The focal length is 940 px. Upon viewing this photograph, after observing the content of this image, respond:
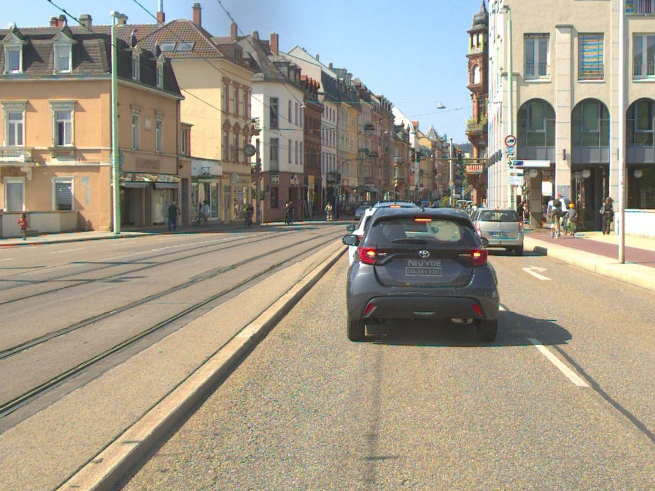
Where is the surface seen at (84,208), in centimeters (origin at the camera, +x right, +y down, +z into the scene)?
(-1334, -195, 5298)

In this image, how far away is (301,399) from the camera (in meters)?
7.54

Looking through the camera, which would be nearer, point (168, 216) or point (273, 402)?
point (273, 402)

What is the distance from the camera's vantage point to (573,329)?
11.7m

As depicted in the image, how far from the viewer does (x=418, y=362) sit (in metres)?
9.19

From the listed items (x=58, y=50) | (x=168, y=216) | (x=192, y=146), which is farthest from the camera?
(x=192, y=146)

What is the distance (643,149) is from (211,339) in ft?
138

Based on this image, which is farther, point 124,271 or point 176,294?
point 124,271

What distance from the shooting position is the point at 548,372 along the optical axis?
28.3ft

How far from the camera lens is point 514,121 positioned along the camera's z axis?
48.5 metres

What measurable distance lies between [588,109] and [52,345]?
42469 millimetres

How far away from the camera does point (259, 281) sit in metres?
18.3

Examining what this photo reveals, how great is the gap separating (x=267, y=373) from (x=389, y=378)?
1130mm

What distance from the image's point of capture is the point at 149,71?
58589mm

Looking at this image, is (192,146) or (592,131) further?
(192,146)

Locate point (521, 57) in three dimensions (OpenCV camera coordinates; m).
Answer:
(10.22, -9.44, 48.36)

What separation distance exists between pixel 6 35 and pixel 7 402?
52.2 metres

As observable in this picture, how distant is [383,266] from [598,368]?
2.66 metres

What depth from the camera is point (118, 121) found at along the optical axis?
176 ft

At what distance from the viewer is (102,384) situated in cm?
785

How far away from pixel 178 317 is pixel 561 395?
6305 millimetres

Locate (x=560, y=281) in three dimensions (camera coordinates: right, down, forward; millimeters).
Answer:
(4843, 723, 19144)

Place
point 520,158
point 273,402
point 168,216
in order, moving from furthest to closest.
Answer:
point 168,216
point 520,158
point 273,402
